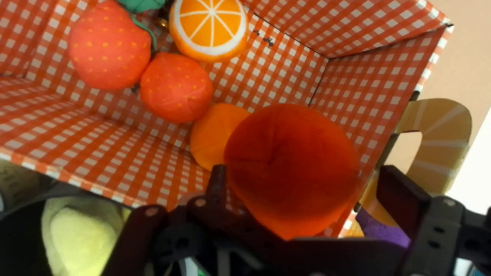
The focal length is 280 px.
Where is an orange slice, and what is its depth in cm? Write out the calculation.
Position in the image: (207, 21)
Endpoints: (170, 31), (247, 31)
Apparent size = 247 - 170 = 77 px
True size ≈ 5.2 cm
Depth = focal length × true size / apparent size = 280 × 5.2 / 77 = 18.9 cm
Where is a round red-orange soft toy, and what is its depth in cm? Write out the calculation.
Position in the image: (176, 92)
Endpoints: (144, 72), (209, 104)
Apparent size = √((209 - 144)² + (104 - 72)²) = 72 px
True size ≈ 4.8 cm
Depth = focal length × true size / apparent size = 280 × 4.8 / 72 = 18.7 cm
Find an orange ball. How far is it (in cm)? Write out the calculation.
Position in the image: (213, 127)
Endpoints: (198, 163), (229, 103)
Apparent size = √((229 - 198)² + (163 - 103)²) = 68 px
True size ≈ 5.0 cm
Depth = focal length × true size / apparent size = 280 × 5.0 / 68 = 20.6 cm
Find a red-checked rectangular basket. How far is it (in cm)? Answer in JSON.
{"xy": [345, 64], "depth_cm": 23.3}
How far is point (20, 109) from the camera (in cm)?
16.1
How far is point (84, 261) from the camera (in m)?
0.16
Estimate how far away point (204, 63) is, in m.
0.23
